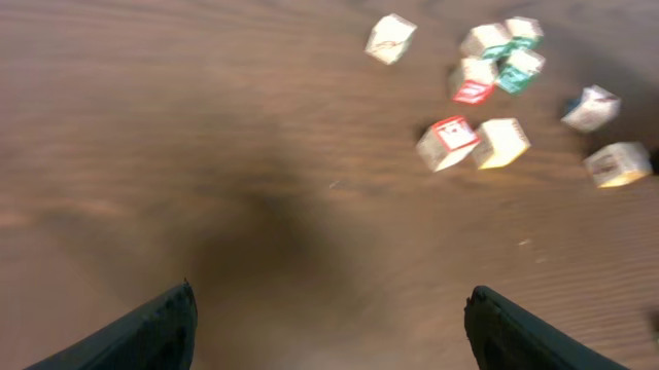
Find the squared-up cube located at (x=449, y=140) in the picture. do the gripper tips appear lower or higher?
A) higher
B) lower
B) lower
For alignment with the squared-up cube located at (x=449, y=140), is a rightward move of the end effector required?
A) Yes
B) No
A) Yes
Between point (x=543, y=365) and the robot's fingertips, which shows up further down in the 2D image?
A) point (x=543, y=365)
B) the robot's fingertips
A) point (x=543, y=365)
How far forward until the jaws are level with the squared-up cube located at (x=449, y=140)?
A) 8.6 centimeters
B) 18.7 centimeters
B) 18.7 centimeters
